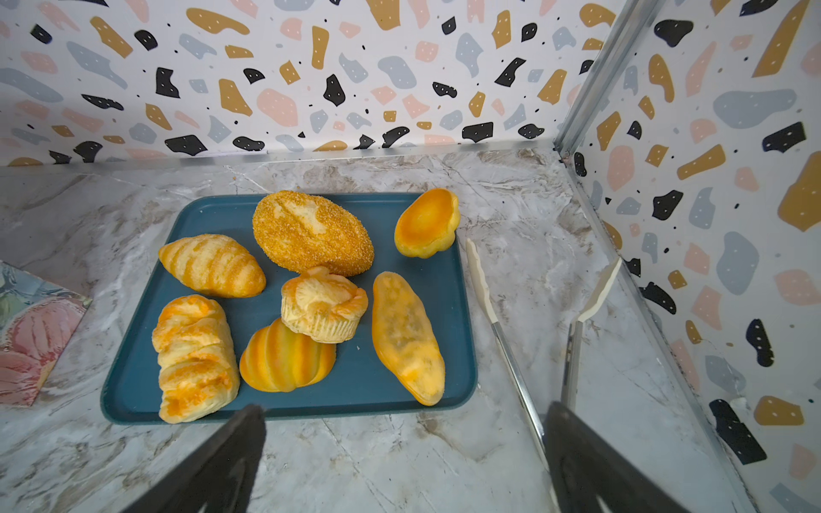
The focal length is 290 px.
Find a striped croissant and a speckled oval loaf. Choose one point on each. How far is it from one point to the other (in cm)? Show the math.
Striped croissant: at (206, 260), depth: about 31.8 cm
Speckled oval loaf: at (309, 234), depth: about 33.0 cm
Gap in the image plane: about 11.3 cm
Depth gap = 33.0 - 31.8 = 1.2 cm
Straight-line distance = sqrt(gap in the image plane^2 + depth gap^2) = sqrt(11.3^2 + 1.2^2) = 11.4 cm
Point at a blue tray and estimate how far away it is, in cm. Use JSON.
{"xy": [360, 389], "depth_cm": 30.1}
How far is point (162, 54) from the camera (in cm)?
37.7
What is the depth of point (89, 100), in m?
0.411
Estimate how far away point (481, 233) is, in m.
0.410
